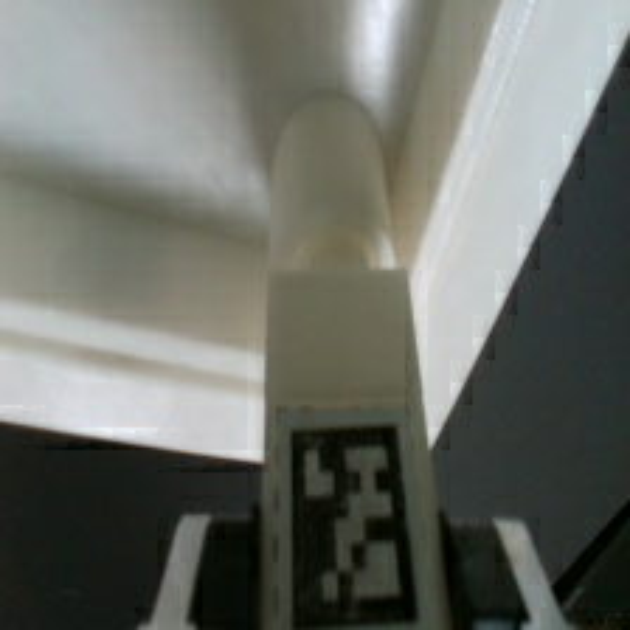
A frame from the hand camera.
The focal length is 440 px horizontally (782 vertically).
Checking: how far is the point at (547, 395) from my camera right now? -> Its depth is about 7.5 inches.
From the point at (532, 274), how far is the point at (367, 37)? -> Looks like 3.3 inches.
Quick one: depth of the point at (338, 60)? -> Looks like 4.6 inches.
From where this photo was taken, how far away is the point at (274, 105)? -> 4.8 inches or so.
how far is it the point at (274, 105) to the point at (462, 319) -> Somewhere around 2.4 inches.
Please compare the point at (367, 37) and the point at (99, 592) and say which is nearer to the camera. -> It looks like the point at (367, 37) is nearer.
